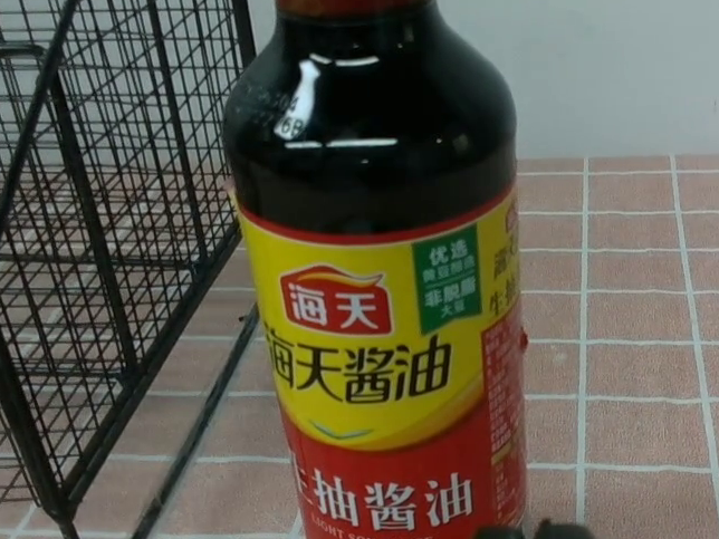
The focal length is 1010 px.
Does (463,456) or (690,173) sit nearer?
(463,456)

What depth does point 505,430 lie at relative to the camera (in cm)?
27.0

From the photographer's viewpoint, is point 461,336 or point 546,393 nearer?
point 461,336

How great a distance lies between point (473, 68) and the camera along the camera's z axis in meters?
0.226

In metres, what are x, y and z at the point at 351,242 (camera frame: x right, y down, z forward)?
(-0.002, -0.006, 0.221)

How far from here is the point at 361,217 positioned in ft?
0.712

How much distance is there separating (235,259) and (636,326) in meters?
0.226

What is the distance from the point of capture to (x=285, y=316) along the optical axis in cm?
24.2

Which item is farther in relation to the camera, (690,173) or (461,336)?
(690,173)

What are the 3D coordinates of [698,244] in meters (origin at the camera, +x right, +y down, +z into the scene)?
(0.182, -0.014, 0.530)

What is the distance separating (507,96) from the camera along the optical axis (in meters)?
0.234

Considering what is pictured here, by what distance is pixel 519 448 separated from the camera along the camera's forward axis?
0.941ft

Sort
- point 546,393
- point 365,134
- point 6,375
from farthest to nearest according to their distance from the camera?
point 546,393
point 6,375
point 365,134

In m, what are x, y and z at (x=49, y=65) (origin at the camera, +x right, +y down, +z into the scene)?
(-0.087, -0.058, 0.309)

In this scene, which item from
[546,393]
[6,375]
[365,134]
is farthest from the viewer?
[546,393]

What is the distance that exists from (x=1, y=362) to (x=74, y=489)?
2.83 inches

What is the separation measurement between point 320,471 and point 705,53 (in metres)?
0.426

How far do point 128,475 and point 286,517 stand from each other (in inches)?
2.94

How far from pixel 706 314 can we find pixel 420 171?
0.309 m

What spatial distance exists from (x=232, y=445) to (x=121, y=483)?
4.6cm

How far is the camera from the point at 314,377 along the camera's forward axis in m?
0.247

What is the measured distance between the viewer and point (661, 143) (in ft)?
2.047

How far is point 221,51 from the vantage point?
0.563 metres
